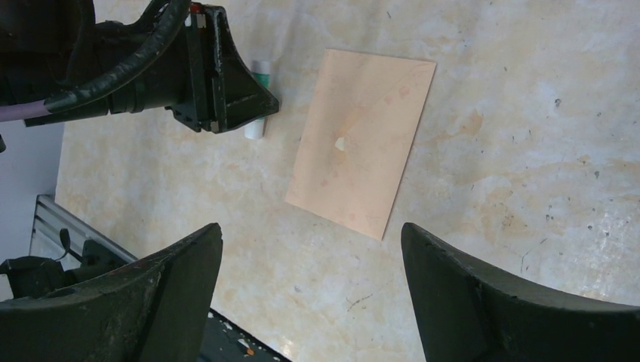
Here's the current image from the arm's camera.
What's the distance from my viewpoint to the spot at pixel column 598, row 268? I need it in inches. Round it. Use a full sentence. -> From the viewpoint of this photo, the spot at pixel column 598, row 268 is 9 inches away.
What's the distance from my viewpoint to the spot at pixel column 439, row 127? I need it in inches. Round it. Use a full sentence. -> From the viewpoint of this photo, the spot at pixel column 439, row 127 is 11 inches away.
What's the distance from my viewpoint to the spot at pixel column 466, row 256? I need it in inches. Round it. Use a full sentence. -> From the viewpoint of this photo, the spot at pixel column 466, row 256 is 4 inches away.
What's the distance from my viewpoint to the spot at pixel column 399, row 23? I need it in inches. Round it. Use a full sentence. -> From the viewpoint of this photo, the spot at pixel column 399, row 23 is 11 inches away.
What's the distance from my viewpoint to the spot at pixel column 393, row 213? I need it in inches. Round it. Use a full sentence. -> From the viewpoint of this photo, the spot at pixel column 393, row 213 is 12 inches away.
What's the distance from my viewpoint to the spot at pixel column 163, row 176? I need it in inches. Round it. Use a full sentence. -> From the viewpoint of this photo, the spot at pixel column 163, row 176 is 18 inches away.
